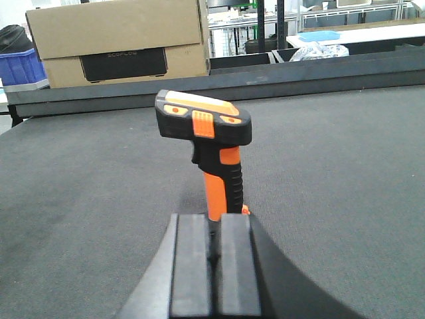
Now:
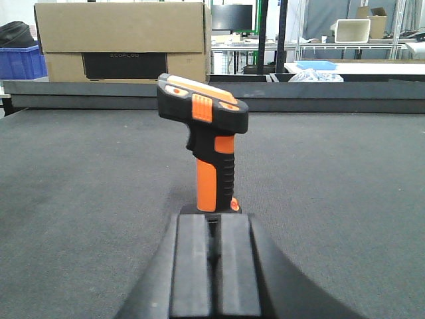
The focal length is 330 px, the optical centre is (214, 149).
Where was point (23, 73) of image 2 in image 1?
[25, 77]
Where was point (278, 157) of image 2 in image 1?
[286, 149]
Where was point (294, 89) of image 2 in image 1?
[298, 71]
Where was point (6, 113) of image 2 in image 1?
[14, 123]
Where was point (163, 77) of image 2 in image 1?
[161, 96]
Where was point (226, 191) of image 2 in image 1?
[236, 200]
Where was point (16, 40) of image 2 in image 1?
[14, 45]
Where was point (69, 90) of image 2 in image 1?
[71, 94]
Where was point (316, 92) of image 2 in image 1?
[320, 72]
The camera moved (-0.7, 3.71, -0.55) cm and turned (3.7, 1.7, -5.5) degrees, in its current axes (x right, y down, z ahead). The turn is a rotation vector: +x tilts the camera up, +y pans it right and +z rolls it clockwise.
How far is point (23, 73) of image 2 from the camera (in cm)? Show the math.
Match in image 1: (25, 77)
Lens distortion: small
Corrected for the turn = (25, 77) rotated by (-3.7, -1.7, 5.5) degrees = (21, 80)
Shift in y = 80 - 73 = 7 px, too small to triangulate
Estimated depth ≈ 165.3 cm
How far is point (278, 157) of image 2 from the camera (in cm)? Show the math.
Match in image 1: (286, 149)
Lens distortion: small
Corrected for the turn = (286, 149) rotated by (-3.7, -1.7, 5.5) degrees = (275, 177)
Shift in y = 177 - 157 = 20 px
Pixels from centre = 177 - 149 = 28 px
Depth = (focal length · move down - pixels from centre · move ahead) / shift = (330 · 3.71 - 28 · (-0.55)) / 20 = (1224.3 - (-15.4)) / 20 = 1239.7 / 20 = 62.0 cm
